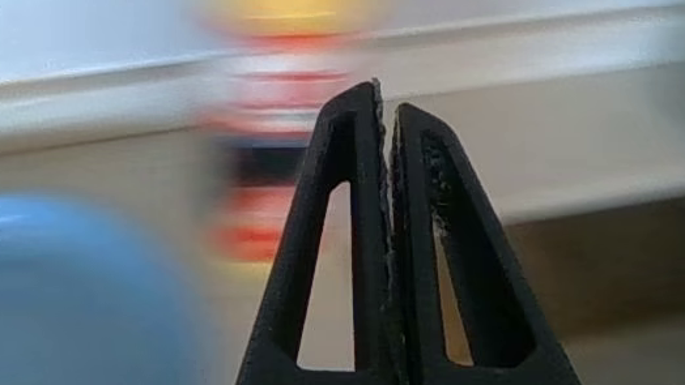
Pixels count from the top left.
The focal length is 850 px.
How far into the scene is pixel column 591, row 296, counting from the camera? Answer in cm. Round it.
60 cm

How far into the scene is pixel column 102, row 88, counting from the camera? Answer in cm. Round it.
47 cm

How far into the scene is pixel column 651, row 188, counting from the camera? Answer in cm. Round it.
52 cm

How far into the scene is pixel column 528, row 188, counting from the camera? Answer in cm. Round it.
51 cm

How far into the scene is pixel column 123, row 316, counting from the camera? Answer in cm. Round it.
43 cm

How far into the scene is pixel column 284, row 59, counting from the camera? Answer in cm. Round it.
32 cm

